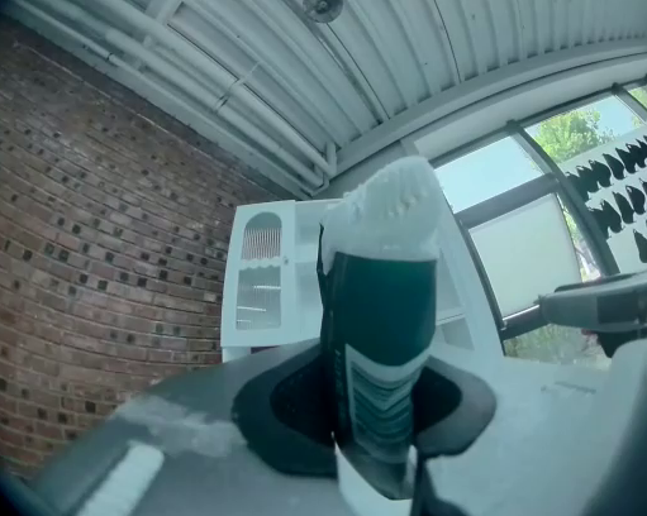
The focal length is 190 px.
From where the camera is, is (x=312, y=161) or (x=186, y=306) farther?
(x=312, y=161)

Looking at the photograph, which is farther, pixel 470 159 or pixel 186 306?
pixel 470 159

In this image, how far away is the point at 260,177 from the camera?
1440 millimetres

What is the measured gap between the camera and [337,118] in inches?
53.93

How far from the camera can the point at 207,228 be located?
1006 mm

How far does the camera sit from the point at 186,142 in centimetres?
99.0

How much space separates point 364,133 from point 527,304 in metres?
1.90

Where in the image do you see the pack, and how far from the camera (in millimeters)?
(383, 340), 62 millimeters

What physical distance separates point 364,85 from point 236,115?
37.47 inches

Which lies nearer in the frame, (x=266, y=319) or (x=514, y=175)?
(x=266, y=319)

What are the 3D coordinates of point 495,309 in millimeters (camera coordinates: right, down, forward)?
(1046, 353, 901)

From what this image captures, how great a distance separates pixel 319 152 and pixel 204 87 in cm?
111.2

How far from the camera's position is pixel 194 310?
83.9 centimetres

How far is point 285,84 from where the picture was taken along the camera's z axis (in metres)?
1.08

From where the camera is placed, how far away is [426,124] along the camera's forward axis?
3.875 ft

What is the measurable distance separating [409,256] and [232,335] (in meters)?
0.78

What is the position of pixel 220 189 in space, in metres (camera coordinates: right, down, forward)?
(-0.669, -0.425, 1.135)

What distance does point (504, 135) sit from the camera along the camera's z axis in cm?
99.2
